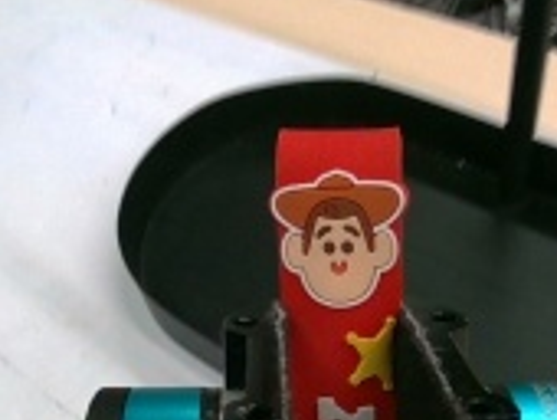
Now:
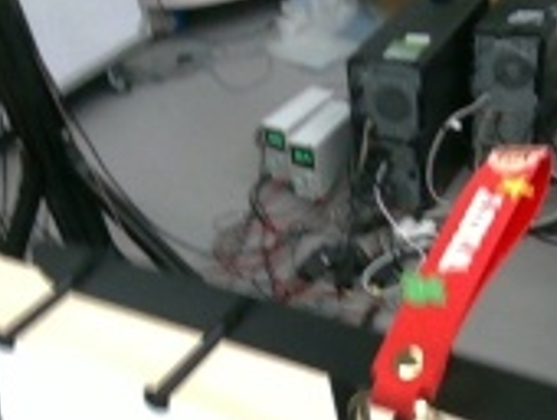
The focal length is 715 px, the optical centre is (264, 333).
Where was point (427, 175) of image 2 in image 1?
out of view
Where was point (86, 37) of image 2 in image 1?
out of view
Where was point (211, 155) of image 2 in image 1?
out of view
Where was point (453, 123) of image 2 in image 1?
out of view
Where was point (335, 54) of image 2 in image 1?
out of view
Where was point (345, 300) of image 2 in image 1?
hidden
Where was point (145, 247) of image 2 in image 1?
hidden
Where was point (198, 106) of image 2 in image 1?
out of view
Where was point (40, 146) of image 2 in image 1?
out of view
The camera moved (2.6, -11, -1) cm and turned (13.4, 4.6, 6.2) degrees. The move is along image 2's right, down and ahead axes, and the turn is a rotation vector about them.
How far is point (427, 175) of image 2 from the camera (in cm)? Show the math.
Same point in image 1: out of view, so can't triangulate
Depth by eye: about 154.6 cm
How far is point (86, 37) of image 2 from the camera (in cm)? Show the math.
Same point in image 1: out of view, so can't triangulate
Depth by eye: about 230.2 cm
